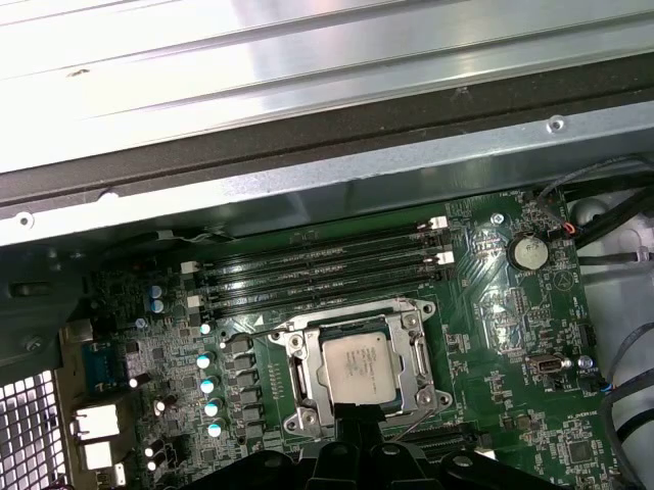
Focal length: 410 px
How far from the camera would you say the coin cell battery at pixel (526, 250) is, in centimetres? 24.0 centimetres.
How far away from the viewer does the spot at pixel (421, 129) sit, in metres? 0.102 metres.
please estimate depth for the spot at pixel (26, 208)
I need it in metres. 0.104 metres.
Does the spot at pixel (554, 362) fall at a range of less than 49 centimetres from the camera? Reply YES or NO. YES.
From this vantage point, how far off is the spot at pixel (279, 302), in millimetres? 248 millimetres.
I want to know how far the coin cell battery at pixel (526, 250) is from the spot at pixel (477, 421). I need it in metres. 0.107 metres.
